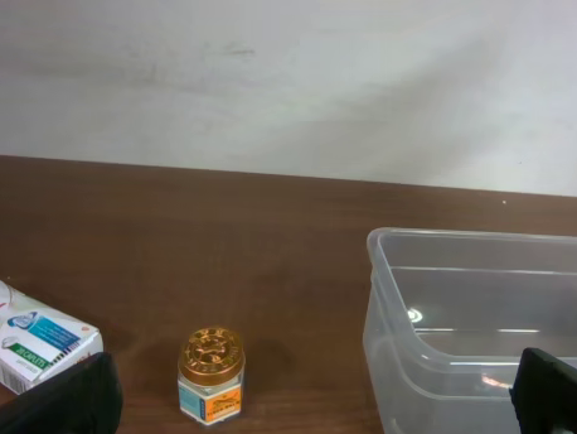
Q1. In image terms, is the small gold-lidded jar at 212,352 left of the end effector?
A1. yes

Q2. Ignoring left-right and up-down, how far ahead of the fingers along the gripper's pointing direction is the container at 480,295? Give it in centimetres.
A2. roughly 21.7 centimetres

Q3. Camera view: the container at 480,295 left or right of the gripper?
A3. right

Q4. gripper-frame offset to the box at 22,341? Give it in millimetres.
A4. left: 190 millimetres, then down: 105 millimetres, then forward: 127 millimetres

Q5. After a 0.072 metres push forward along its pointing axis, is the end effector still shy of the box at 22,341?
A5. yes

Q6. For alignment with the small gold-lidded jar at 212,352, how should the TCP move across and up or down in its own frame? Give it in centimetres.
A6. left: 6.6 centimetres, then down: 10.3 centimetres

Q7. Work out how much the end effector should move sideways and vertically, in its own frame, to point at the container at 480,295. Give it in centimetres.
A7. right: 13.5 centimetres, then down: 13.3 centimetres

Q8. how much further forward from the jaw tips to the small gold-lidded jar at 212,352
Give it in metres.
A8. roughly 0.117 metres

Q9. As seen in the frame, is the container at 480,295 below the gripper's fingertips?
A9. no

